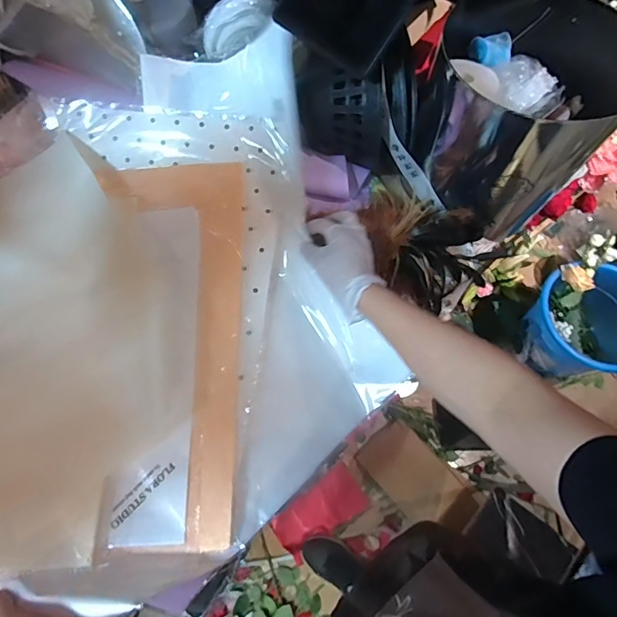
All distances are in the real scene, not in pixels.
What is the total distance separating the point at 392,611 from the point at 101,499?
333 mm

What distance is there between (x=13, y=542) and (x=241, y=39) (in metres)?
0.712

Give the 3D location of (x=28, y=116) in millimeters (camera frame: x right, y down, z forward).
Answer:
(-457, -314, 704)

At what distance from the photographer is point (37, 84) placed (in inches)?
25.69

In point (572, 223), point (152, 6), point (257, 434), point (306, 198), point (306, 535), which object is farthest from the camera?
point (572, 223)

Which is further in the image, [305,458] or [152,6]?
[152,6]

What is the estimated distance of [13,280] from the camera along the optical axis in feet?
1.971

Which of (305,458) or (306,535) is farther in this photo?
(306,535)

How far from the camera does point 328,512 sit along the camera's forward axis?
51.68 inches

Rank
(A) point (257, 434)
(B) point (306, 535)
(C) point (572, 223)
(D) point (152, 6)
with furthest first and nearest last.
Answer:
(C) point (572, 223)
(B) point (306, 535)
(D) point (152, 6)
(A) point (257, 434)

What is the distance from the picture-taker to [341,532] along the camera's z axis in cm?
128.4

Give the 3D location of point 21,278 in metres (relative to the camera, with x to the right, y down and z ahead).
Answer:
(-0.394, -0.042, 0.603)

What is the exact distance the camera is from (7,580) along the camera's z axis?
1.469 feet

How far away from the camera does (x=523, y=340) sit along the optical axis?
1.402 m

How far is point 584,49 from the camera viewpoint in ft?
2.015

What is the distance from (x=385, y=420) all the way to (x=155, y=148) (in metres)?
1.026

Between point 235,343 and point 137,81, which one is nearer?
point 235,343

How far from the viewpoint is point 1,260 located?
1.993 feet

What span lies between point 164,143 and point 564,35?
0.601 m

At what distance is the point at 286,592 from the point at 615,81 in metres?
1.311

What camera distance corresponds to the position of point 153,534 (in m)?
0.502

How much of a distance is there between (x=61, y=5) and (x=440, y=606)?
78.8 cm

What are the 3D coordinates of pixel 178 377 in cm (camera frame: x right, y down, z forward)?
(-16.7, 8.8, 57.2)
